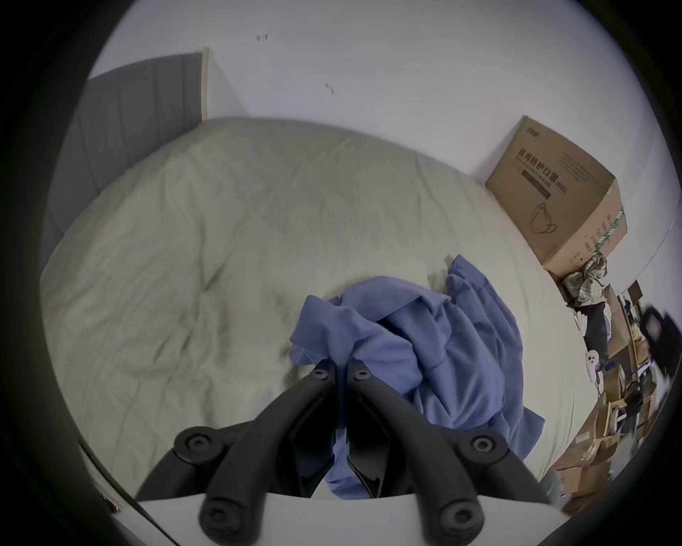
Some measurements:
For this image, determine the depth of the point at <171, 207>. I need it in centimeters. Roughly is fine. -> approx. 26cm
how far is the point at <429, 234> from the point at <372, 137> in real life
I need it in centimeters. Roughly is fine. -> approx. 63cm
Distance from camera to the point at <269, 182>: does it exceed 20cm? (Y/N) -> Y
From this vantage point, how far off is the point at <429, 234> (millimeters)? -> approx. 367mm
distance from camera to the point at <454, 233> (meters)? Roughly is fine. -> approx. 0.40m
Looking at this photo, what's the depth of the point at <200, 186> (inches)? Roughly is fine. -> approx. 12in
